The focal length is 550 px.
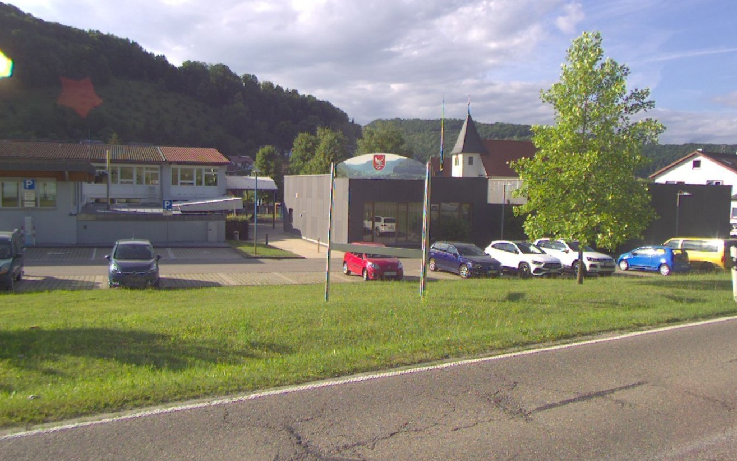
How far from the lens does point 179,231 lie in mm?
35216

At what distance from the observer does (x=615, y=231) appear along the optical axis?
56.7 feet

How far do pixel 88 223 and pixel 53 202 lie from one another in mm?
2295

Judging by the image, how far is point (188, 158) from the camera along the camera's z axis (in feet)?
165

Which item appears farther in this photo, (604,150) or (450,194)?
(450,194)

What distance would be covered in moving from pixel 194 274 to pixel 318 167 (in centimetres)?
4412

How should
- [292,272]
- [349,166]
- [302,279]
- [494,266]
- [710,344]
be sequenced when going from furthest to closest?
[494,266], [292,272], [302,279], [349,166], [710,344]

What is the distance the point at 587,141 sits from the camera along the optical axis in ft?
58.8

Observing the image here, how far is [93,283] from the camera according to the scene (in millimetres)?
18961

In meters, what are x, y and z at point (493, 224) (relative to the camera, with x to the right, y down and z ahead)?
(9.09, -0.45, 41.79)

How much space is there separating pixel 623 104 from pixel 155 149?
45.4 m

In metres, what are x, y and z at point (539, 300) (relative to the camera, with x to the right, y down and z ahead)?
(3.57, 1.41, 12.14)

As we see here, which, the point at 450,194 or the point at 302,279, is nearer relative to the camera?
the point at 302,279

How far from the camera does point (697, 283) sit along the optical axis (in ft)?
54.6

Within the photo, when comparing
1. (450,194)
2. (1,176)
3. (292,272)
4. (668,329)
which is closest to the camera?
(668,329)

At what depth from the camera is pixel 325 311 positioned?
10.2 metres

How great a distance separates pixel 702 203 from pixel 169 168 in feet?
157

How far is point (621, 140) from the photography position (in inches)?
695

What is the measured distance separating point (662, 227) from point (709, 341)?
153ft

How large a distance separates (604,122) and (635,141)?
1.90 m

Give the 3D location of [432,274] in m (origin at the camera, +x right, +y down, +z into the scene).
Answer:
(2.63, 1.78, 23.55)

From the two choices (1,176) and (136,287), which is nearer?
(136,287)

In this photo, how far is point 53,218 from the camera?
31144mm
